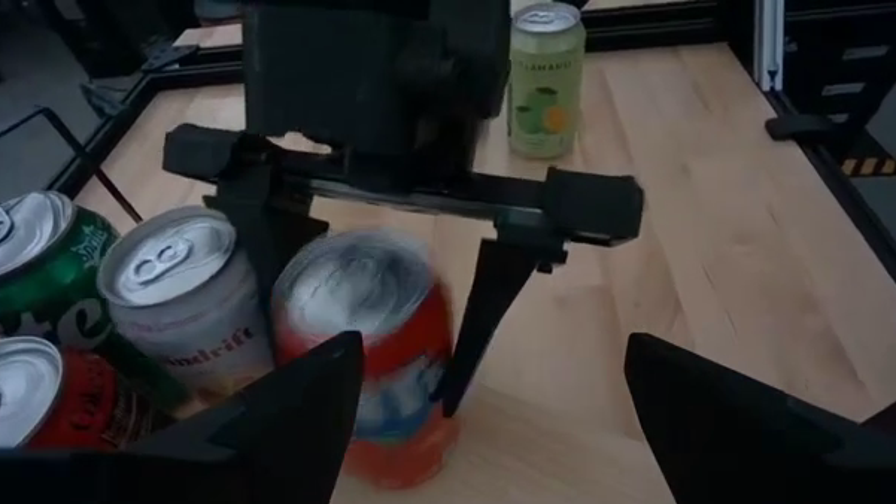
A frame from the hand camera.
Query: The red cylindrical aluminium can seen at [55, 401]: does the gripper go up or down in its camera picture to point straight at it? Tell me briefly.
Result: It's down.
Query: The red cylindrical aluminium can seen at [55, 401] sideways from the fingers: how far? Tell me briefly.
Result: Estimate: 14.2 centimeters left.
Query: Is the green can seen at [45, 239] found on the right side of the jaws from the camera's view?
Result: no
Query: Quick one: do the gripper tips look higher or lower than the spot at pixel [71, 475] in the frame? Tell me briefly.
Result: The gripper tips are higher in the frame.
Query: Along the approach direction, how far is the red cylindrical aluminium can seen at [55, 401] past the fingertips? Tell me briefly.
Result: 3.7 centimeters.
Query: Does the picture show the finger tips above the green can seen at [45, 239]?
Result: No.
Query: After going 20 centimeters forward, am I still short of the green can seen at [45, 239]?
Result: no
